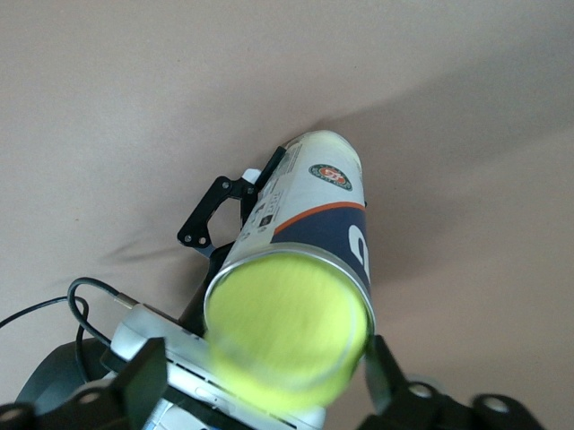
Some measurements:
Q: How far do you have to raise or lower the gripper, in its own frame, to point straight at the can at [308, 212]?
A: up 2.4 in
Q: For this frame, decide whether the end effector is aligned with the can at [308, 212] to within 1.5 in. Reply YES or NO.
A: NO
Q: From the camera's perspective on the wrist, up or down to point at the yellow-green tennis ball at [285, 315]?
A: up
